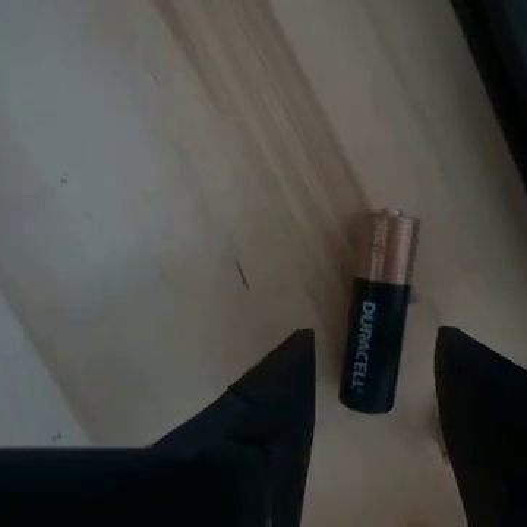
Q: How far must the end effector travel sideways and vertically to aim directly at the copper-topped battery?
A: Right: 0.6 cm; up: 1.5 cm.
